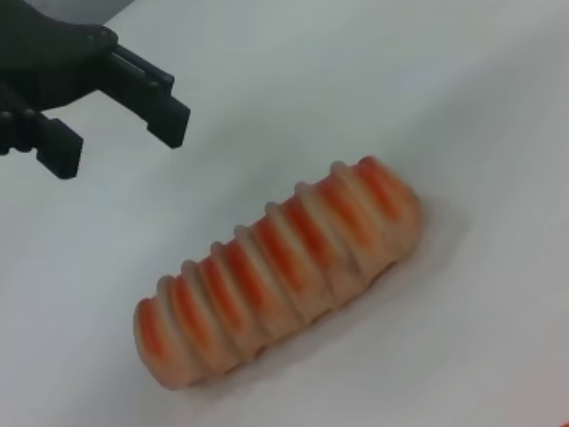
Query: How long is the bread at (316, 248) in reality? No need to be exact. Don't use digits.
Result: Six inches.
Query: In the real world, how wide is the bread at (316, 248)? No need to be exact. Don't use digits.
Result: Two inches.
